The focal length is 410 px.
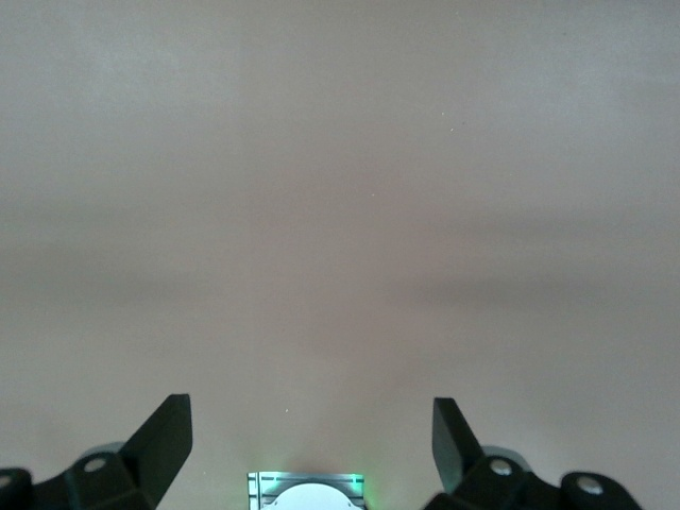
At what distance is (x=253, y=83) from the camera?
49.7 centimetres

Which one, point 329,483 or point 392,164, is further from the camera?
point 329,483

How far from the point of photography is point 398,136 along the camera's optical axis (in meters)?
0.516

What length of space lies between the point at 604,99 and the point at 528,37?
0.406 ft

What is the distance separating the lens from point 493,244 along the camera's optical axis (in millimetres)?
560

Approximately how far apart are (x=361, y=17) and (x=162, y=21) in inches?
9.19

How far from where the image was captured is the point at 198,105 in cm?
50.4

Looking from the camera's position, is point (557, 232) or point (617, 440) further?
point (617, 440)

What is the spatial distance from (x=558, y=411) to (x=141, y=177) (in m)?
0.701

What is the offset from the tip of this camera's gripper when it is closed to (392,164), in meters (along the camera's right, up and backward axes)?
(0.075, 0.178, -0.363)

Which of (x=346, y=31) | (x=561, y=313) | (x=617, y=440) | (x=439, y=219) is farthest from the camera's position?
(x=617, y=440)

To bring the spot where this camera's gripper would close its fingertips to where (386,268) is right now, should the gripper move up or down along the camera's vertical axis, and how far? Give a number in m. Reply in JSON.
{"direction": "up", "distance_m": 0.044}

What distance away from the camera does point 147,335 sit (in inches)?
23.62

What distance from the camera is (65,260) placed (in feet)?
1.853

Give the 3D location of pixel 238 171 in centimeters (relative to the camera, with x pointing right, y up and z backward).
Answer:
(-13.4, 11.0, -52.9)

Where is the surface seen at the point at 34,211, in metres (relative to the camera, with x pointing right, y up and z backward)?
(-0.412, 0.060, -0.544)

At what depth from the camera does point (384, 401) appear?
635 mm

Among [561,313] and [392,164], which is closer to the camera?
[392,164]

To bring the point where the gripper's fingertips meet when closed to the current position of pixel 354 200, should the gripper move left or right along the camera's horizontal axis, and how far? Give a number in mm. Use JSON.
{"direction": "right", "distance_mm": 26}

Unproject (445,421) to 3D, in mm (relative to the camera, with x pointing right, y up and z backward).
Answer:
(32, -52, -129)

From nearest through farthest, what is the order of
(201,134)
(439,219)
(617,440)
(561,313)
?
(201,134) < (439,219) < (561,313) < (617,440)

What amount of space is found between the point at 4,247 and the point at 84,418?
0.287 meters

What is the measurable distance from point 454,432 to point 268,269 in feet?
1.541

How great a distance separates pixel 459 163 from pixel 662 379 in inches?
18.44

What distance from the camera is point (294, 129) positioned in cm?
51.3

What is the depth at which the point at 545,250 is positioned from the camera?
56.2 centimetres

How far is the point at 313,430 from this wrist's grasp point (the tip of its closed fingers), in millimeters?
535
